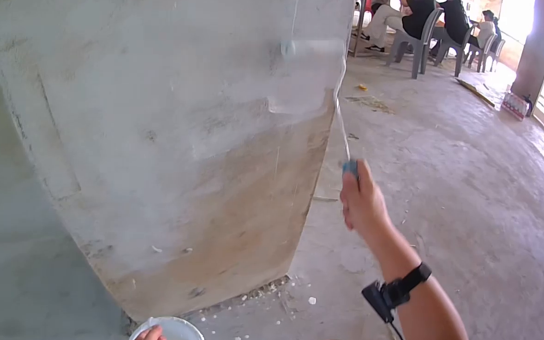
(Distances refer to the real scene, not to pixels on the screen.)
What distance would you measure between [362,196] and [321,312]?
604mm

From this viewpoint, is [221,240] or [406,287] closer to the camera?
[406,287]

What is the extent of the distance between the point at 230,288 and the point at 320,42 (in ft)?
2.187

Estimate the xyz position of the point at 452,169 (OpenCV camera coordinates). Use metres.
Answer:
(1.134, -0.007, 1.519)

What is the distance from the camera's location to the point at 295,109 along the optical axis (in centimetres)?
45.7

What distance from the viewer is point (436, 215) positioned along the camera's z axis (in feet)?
3.758

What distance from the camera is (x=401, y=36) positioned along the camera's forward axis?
105.78 inches

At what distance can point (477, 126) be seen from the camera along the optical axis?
209.4cm

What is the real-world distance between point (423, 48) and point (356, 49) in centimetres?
80.2

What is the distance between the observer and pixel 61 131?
0.898 feet

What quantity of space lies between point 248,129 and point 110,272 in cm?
39.1

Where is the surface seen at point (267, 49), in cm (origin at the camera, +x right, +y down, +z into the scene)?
(-0.3, -16.4, 36.3)

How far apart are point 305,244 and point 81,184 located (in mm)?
820

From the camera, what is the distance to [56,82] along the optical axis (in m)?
0.237

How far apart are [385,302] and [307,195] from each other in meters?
0.322

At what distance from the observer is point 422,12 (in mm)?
2384

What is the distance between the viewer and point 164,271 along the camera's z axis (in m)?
0.553

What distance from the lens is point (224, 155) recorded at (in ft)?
1.441

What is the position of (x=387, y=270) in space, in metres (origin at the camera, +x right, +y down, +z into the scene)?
(0.165, 0.137, 0.356)
